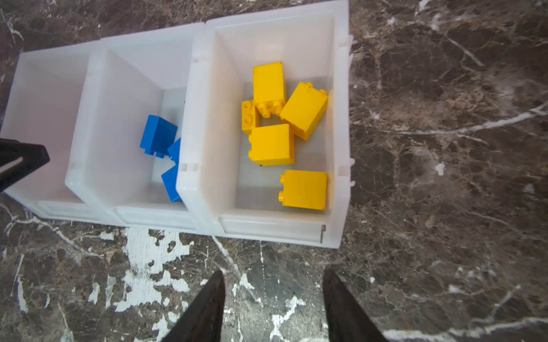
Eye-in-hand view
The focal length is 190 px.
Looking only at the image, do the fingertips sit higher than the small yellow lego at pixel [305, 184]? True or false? False
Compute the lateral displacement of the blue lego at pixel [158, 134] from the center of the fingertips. 5 inches left
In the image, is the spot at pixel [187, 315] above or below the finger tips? Below
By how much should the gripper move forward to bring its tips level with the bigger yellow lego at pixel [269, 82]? 6 inches
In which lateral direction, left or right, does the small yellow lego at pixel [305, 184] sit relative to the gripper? Right
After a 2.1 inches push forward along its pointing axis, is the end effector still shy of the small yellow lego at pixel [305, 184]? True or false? True
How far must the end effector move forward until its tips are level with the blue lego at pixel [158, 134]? 6 inches
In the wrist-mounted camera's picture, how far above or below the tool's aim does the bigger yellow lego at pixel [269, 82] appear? 3 inches up
